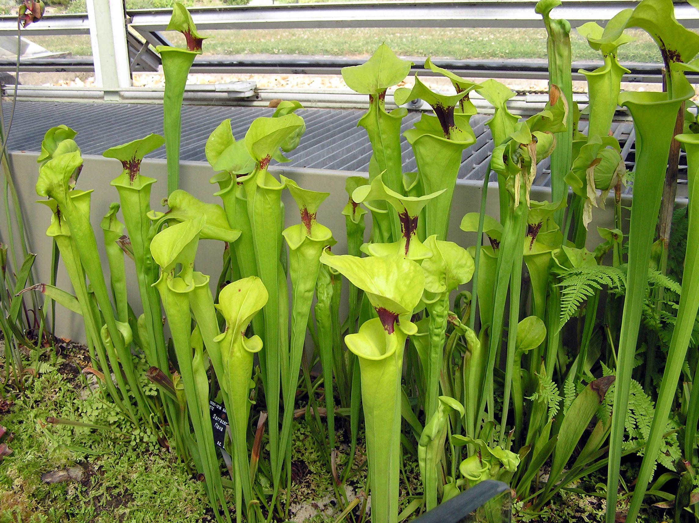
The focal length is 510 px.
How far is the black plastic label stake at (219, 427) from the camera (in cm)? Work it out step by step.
Endpoints: (214, 401), (221, 448)
True size ~ 8.7 cm
Apparent size = sqrt((221 - 214)**2 + (448 - 401)**2) = 48 px
Distance from the camera = focal length * true size / apparent size = 510 * 8.7 / 48 = 92.4 cm
